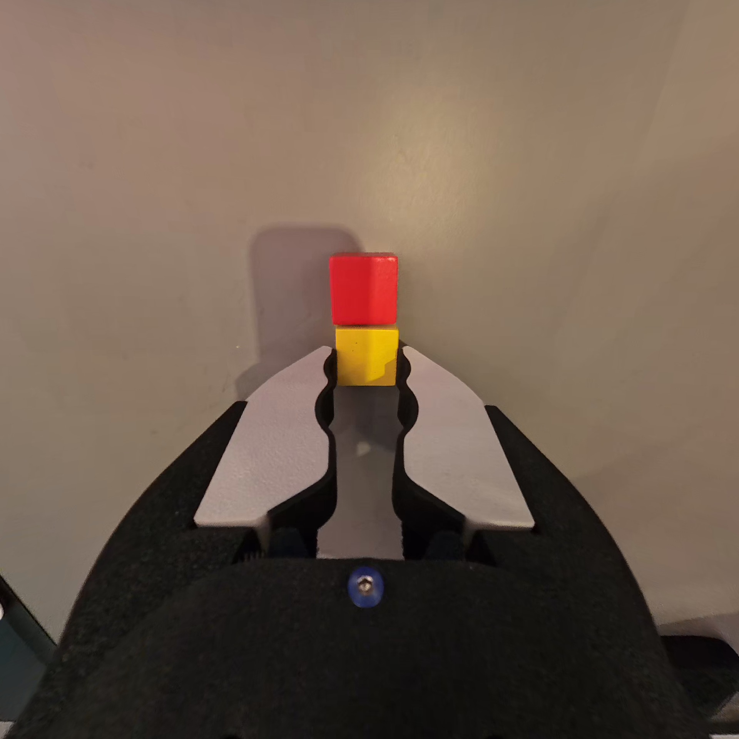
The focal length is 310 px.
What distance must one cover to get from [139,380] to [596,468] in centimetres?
25.9

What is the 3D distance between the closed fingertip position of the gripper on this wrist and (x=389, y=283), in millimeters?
38

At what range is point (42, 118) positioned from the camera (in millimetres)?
114

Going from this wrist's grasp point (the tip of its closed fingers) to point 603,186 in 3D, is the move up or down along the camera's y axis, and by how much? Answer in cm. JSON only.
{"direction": "up", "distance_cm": 6.7}

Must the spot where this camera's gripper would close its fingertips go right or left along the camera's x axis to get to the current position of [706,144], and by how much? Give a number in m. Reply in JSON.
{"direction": "right", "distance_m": 0.131}

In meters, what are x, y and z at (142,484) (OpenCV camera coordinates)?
(-0.135, 0.068, 0.185)

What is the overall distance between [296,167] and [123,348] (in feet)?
0.388

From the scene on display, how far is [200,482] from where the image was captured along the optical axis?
6.9 cm

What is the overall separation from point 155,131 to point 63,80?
32 mm

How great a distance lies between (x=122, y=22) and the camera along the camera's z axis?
0.104m

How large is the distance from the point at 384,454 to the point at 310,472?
0.111 m

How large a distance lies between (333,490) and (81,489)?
0.203 m

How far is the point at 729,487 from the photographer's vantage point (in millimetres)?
191

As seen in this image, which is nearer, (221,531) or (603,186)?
(221,531)

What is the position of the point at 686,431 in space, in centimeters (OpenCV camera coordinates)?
(17.8, 3.5, 17.4)

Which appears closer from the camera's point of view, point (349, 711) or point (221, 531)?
point (349, 711)

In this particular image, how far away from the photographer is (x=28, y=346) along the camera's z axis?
0.150 metres

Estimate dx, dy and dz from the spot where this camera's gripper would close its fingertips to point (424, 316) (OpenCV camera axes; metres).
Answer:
(0.027, -0.017, 0.002)

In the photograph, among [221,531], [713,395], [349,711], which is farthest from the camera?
[713,395]

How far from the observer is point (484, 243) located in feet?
0.440

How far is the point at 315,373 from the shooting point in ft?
0.355

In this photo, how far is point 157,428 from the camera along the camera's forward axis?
16.9 centimetres

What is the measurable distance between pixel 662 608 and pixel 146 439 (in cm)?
38.7

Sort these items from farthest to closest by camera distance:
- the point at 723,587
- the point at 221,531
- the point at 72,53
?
1. the point at 723,587
2. the point at 72,53
3. the point at 221,531

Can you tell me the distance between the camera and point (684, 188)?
0.126m

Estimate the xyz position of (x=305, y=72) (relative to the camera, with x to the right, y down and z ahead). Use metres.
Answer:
(-0.023, -0.106, 0.110)

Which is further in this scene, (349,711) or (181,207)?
(181,207)
